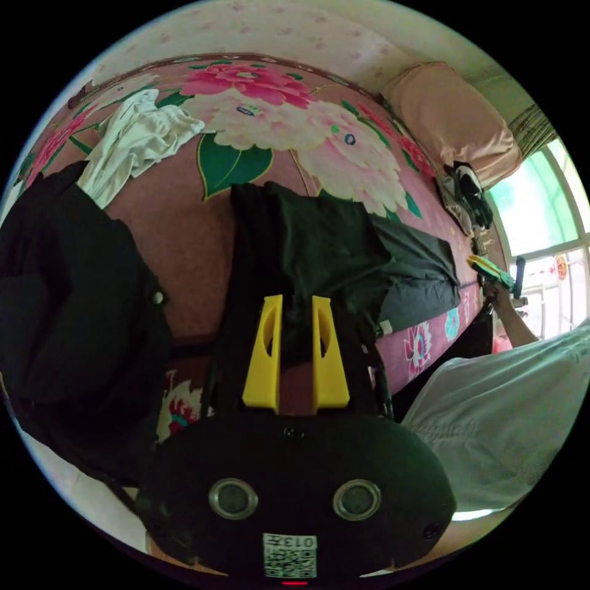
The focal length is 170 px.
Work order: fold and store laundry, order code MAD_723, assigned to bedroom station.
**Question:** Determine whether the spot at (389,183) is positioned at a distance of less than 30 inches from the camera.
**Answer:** Yes

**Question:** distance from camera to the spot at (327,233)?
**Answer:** 11.3 inches

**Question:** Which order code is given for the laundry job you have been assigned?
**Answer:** MAD_723

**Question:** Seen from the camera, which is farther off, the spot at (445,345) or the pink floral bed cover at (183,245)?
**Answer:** The spot at (445,345)

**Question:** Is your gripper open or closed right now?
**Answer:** Open

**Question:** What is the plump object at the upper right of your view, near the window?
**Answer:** It looks like a pillow or cushion in a shiny pinkish cover.

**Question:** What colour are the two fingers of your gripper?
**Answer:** Yellow

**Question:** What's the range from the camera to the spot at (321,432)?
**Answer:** 1.8 inches

